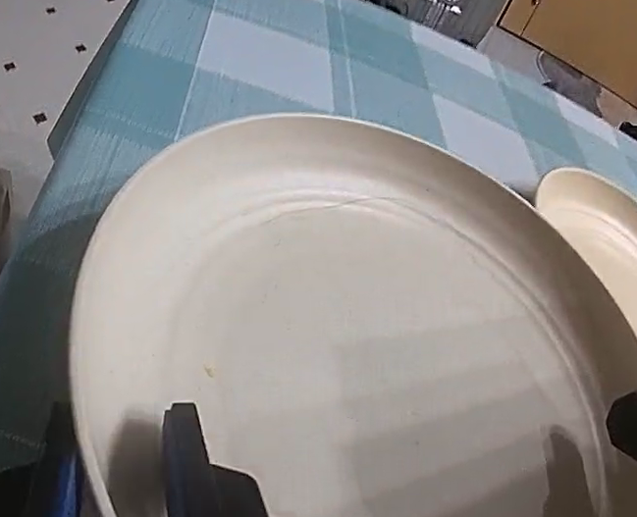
The spot at column 79, row 23 — depth? (Unit: cm) No need to be exact. Return JSON. -> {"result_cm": 129}
what's the gap in depth from the spot at column 318, row 362 to the spot at column 52, row 21
(Unit: cm) No need to be exact. Return JSON. -> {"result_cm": 107}
What distance separates the spot at column 52, row 21 from the spot at column 79, row 23? (Unit: cm) No need to be exact. Return JSON. -> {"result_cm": 7}
